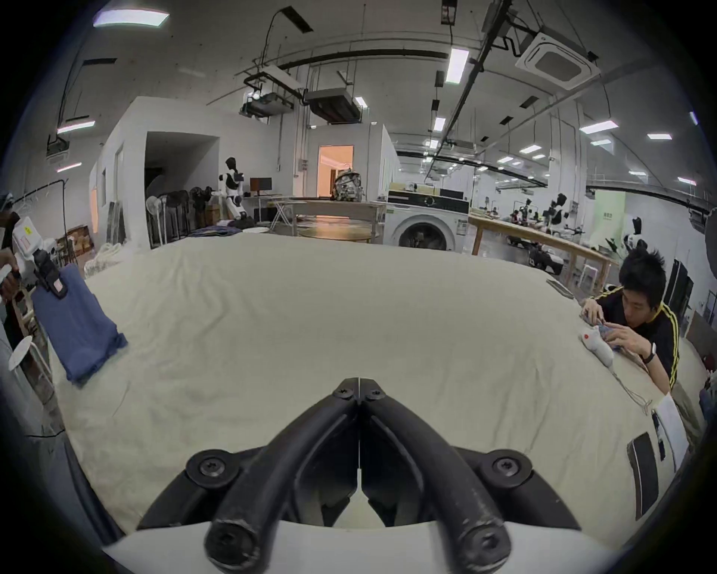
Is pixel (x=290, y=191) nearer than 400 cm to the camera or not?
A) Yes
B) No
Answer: B)
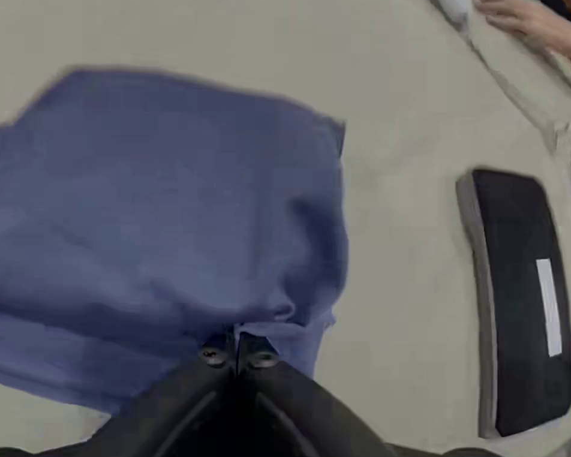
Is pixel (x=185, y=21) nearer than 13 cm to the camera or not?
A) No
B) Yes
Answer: A)
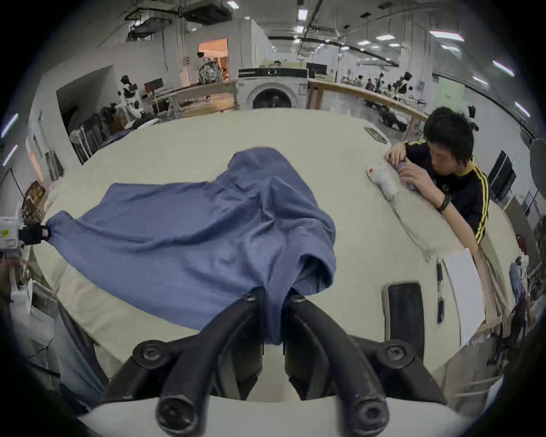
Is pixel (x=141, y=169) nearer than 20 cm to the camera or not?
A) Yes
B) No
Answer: B)
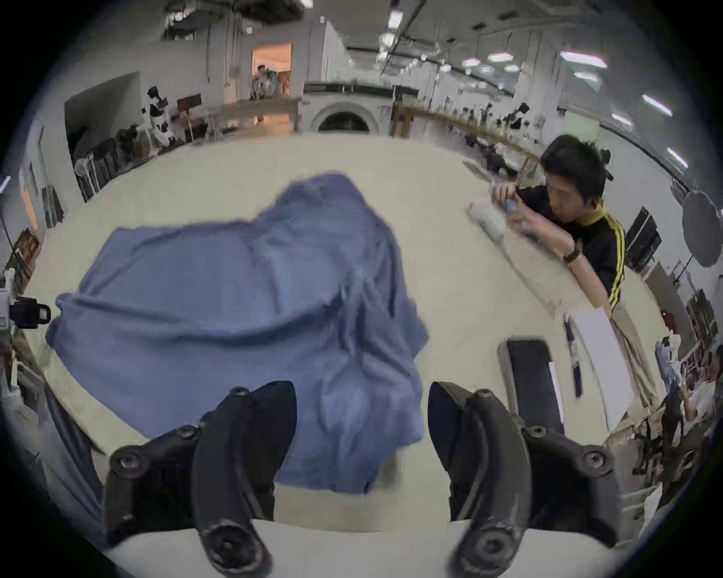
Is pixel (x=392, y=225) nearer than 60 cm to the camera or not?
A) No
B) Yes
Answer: B)
